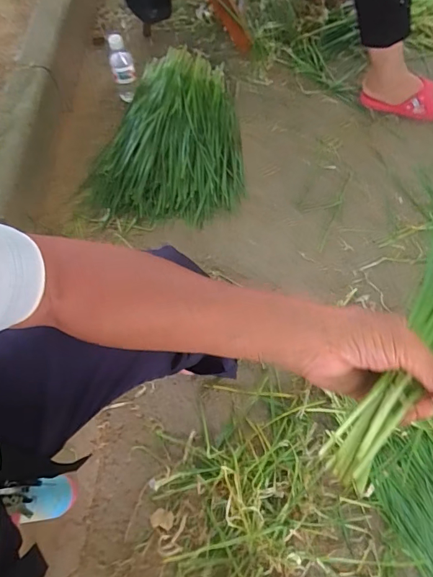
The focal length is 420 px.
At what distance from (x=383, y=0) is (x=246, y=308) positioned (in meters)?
1.009

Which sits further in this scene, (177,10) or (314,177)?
(177,10)

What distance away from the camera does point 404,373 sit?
0.323 metres

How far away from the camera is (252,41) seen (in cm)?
120.3

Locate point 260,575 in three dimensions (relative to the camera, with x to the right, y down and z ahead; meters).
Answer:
(0.074, 0.479, 0.706)

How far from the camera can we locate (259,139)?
1106 millimetres

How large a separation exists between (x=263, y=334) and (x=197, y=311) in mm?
56

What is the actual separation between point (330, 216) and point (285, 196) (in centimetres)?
12.1

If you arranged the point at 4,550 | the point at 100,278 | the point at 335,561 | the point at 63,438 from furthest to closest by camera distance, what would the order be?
1. the point at 335,561
2. the point at 63,438
3. the point at 4,550
4. the point at 100,278

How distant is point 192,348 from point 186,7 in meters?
1.248

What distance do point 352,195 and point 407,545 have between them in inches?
28.66

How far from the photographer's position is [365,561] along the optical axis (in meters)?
0.724

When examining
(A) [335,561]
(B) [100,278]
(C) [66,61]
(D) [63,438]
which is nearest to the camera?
(B) [100,278]

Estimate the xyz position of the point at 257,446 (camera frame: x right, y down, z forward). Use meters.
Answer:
(0.076, 0.296, 0.793)

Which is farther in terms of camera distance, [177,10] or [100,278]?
[177,10]

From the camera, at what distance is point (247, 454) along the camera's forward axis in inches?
30.97

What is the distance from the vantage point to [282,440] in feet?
2.592

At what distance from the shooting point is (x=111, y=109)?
1163 millimetres

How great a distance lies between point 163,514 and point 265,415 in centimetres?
25.6

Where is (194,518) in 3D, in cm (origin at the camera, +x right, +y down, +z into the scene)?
(-3.9, 41.2, 75.6)

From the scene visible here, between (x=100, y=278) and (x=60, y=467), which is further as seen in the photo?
(x=60, y=467)

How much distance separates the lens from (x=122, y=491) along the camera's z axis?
784 mm

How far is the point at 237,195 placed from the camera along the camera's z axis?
39.68 inches
